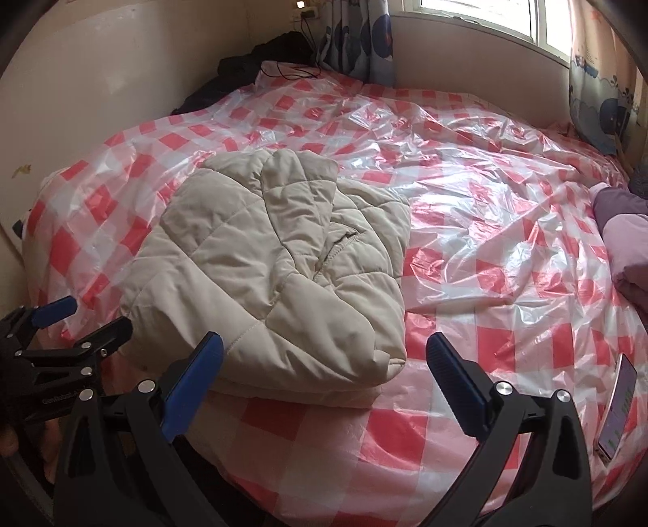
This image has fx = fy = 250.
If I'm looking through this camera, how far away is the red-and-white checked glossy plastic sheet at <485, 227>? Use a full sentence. Relative to the camera, the red-and-white checked glossy plastic sheet at <485, 227> sits at a depth of 13.8 inches.
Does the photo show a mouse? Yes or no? no
